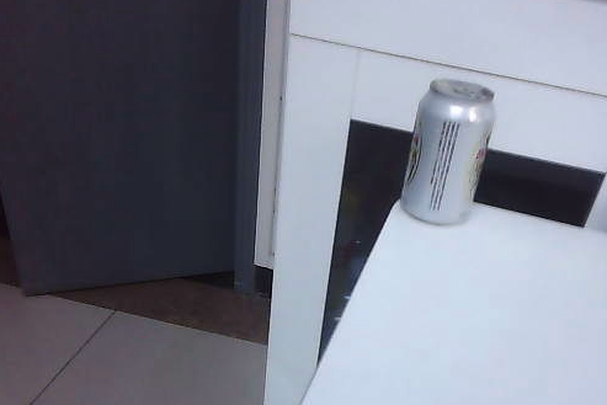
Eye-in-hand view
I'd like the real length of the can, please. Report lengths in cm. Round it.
12
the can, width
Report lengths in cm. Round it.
6
